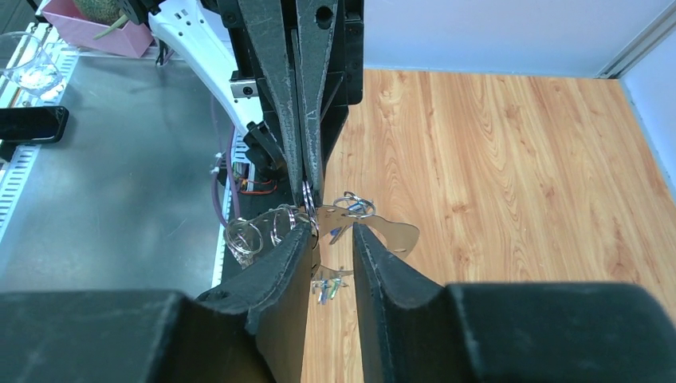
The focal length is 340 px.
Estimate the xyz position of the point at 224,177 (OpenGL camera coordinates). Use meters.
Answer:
(-0.194, 0.021, -0.603)

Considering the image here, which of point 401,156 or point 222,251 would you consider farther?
point 401,156

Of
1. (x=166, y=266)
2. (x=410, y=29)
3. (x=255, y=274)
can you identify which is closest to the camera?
(x=255, y=274)

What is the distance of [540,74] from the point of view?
81.8 centimetres

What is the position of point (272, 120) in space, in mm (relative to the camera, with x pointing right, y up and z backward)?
(-36, 39, -195)

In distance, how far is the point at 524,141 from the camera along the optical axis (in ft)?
2.229

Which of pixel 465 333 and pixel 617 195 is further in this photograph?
pixel 617 195

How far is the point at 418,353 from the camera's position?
4.9 cm

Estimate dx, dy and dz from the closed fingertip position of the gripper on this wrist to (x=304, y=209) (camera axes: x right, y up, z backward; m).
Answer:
(-0.008, 0.009, -0.004)

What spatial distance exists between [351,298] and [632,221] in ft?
1.758

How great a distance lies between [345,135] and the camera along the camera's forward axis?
25.99 inches

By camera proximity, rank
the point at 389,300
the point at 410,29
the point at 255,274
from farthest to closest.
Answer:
the point at 410,29 → the point at 255,274 → the point at 389,300

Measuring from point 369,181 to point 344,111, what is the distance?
42.5 centimetres

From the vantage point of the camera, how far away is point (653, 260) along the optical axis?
0.588 meters

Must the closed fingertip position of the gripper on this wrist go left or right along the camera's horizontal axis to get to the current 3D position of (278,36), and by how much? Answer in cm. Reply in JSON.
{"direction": "left", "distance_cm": 1.8}

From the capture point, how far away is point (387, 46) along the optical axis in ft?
2.453

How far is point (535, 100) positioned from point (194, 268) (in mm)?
746

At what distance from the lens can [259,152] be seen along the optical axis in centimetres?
49.6

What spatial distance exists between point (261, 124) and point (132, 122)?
1.078 ft

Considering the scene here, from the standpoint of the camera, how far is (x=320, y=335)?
50.7 cm

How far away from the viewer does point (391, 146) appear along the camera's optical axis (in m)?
0.656

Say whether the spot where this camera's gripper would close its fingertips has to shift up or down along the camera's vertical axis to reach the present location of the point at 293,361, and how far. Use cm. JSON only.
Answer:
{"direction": "down", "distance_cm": 2.7}

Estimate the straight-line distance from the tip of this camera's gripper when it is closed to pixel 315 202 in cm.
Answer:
1.3

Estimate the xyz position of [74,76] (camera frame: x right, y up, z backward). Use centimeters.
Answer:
(-52.4, 22.9, -68.2)

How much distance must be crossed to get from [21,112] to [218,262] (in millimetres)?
479

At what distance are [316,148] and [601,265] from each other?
0.650m

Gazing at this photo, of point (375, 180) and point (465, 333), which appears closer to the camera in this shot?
point (465, 333)
